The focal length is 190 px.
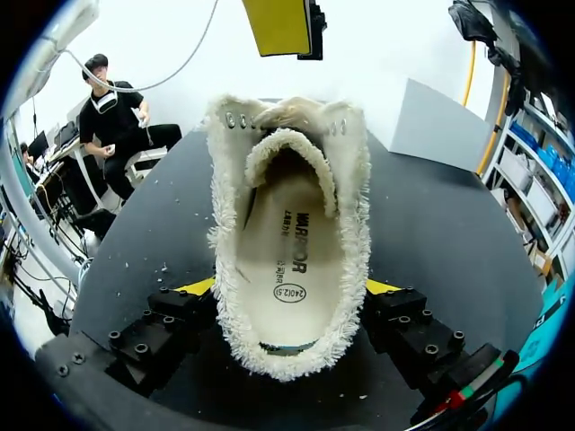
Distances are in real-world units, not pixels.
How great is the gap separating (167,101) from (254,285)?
1.797m

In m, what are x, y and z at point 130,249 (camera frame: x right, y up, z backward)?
(-0.146, -0.033, -0.128)

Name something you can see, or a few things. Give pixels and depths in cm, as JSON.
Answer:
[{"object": "insole", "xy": [287, 251], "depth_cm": 11.3}, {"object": "tongue", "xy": [287, 137], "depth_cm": 9.4}]

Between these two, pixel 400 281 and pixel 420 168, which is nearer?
pixel 400 281

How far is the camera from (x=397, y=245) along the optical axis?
148mm

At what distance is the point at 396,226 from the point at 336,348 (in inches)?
5.66

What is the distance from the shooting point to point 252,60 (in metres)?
0.979

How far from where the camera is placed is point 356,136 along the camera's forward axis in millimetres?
84

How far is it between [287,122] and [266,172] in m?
0.055

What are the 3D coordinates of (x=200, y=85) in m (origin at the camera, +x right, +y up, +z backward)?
(-0.694, 1.011, -1.132)

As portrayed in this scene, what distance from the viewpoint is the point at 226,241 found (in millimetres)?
82

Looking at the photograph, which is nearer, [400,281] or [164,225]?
[400,281]

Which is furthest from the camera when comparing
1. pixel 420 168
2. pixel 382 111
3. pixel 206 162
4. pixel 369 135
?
pixel 369 135

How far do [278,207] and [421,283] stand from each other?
0.432 feet

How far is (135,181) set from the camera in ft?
3.966

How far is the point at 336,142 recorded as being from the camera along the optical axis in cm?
10.5

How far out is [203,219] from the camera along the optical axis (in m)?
0.159

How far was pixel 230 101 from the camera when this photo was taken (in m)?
0.097
